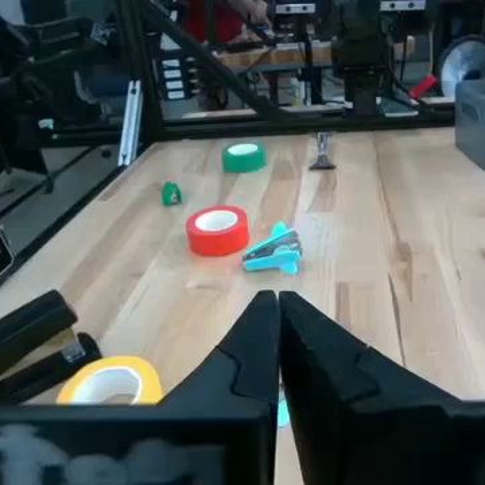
the yellow tape roll lateral offset from the gripper axis: left by 9.2 cm
end effector approach offset of the yellow tape roll: 13.0 cm
Cam view up-or-down from the tool axis for the yellow tape roll: down
